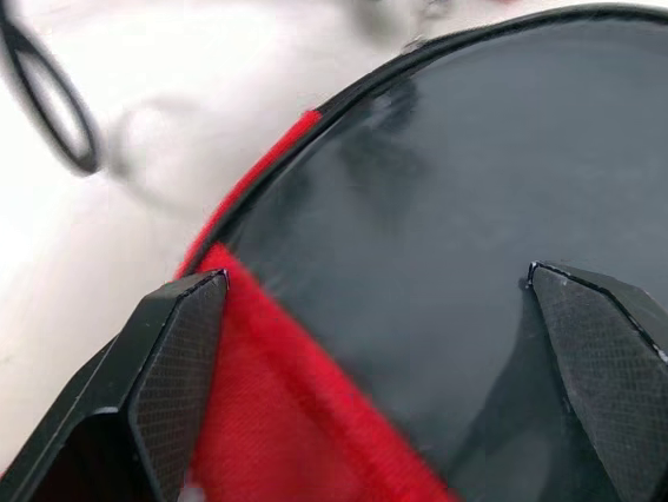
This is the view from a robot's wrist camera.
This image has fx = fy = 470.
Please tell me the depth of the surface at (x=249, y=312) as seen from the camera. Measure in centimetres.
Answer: 10.2
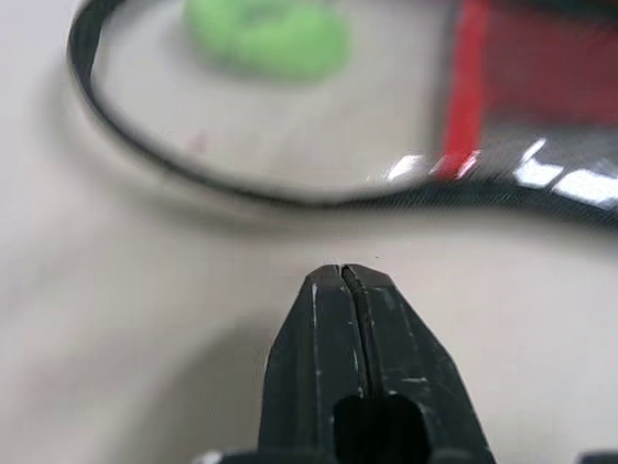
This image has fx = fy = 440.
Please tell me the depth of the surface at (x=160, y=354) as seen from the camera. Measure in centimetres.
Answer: 9.9
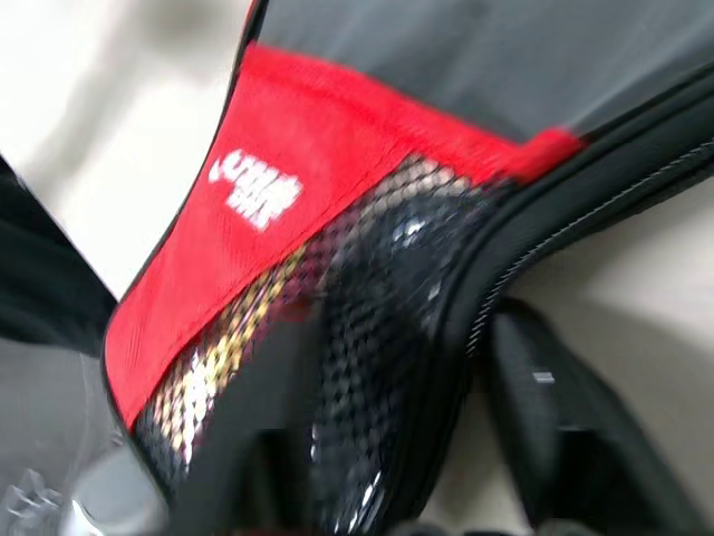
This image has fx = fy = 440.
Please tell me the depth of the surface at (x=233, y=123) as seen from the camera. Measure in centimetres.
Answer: 13.6
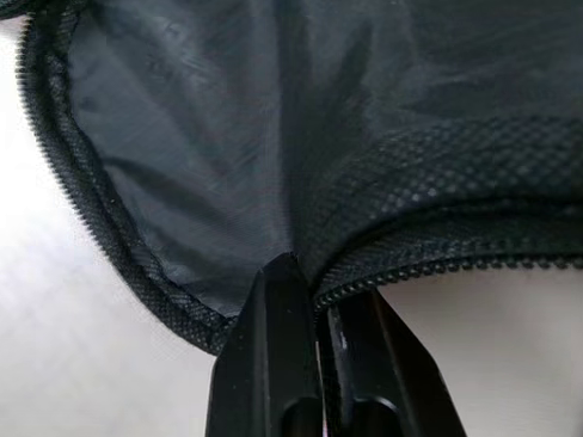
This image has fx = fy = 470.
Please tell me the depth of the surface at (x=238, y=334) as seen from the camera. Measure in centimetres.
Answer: 6.8
